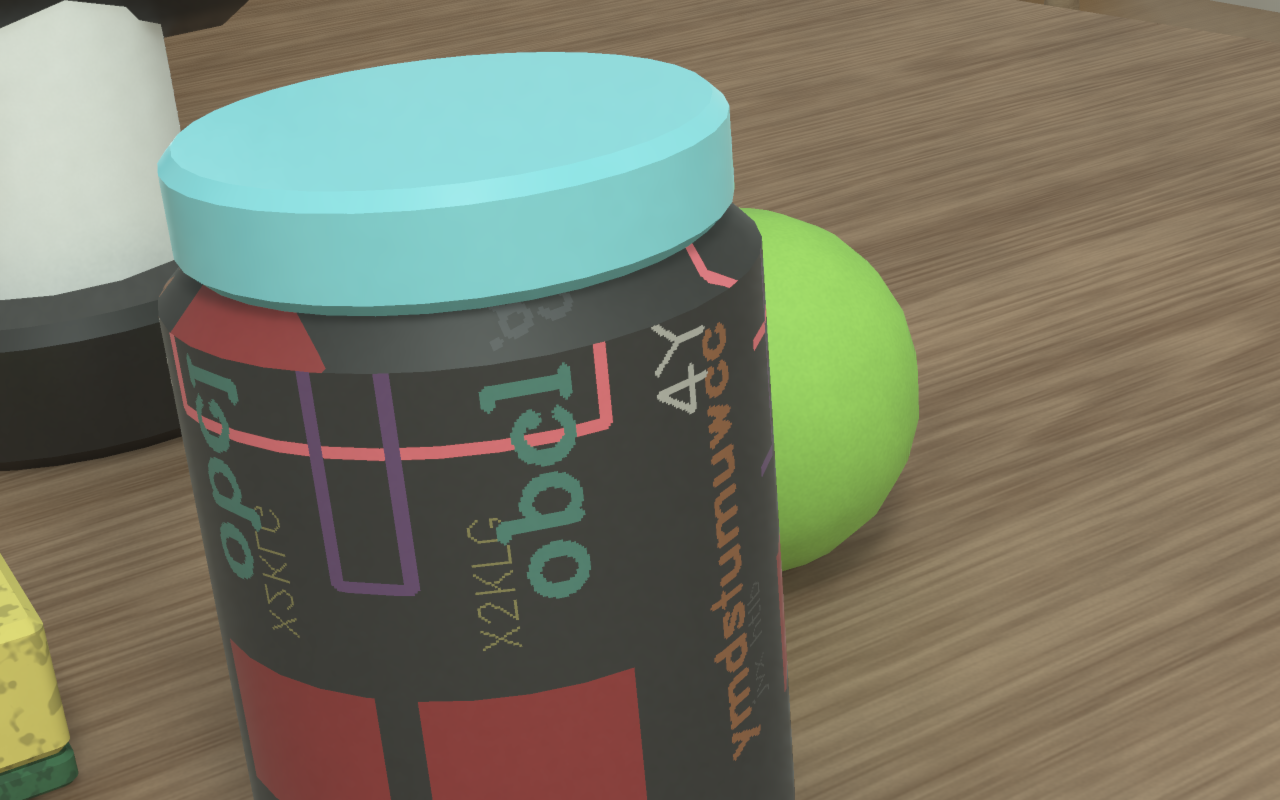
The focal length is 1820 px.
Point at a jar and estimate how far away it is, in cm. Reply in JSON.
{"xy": [483, 432], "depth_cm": 20.9}
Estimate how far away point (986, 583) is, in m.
0.343
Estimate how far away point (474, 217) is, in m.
0.203
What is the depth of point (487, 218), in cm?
20.3
